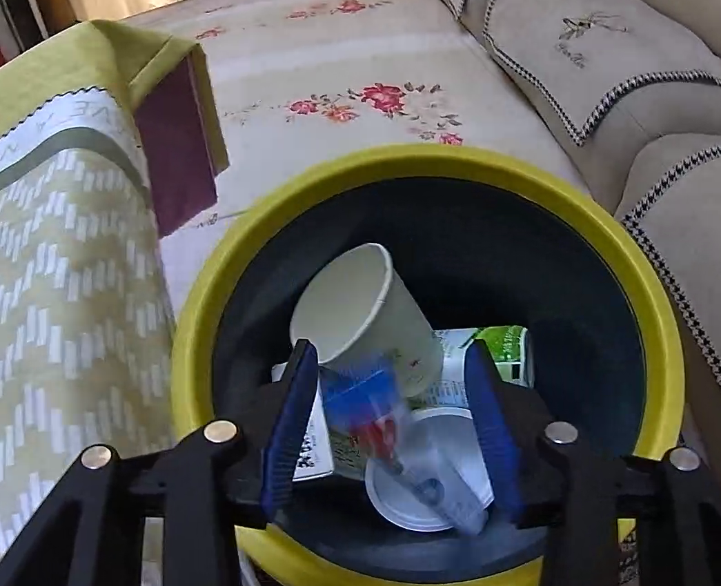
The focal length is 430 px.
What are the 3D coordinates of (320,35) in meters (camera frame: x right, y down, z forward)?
(-0.152, -0.878, 1.266)

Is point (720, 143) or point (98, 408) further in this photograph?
point (720, 143)

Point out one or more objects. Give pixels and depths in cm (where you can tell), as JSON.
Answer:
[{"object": "blurred blue-and-red wrapper", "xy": [365, 404]}, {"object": "yellow-rimmed bin", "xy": [656, 293], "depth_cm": 16.8}, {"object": "paper cup", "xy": [365, 314], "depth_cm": 22.4}]

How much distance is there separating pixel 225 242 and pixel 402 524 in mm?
207

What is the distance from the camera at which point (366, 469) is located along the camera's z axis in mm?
248

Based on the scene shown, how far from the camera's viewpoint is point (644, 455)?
0.454 ft

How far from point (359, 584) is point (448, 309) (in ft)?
0.693

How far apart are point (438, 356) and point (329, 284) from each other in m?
0.085

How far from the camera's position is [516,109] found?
972 mm

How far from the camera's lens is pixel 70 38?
250 mm

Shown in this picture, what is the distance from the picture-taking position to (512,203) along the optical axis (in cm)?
22.5

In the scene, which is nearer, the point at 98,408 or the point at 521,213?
the point at 98,408

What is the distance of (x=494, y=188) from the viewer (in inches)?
8.89

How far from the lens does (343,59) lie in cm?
115.6

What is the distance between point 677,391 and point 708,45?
3.982 ft

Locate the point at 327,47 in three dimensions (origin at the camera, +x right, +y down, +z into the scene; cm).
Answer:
(-11.9, -79.0, 121.0)

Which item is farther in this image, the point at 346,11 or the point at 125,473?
the point at 346,11

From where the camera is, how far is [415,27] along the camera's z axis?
1.257m
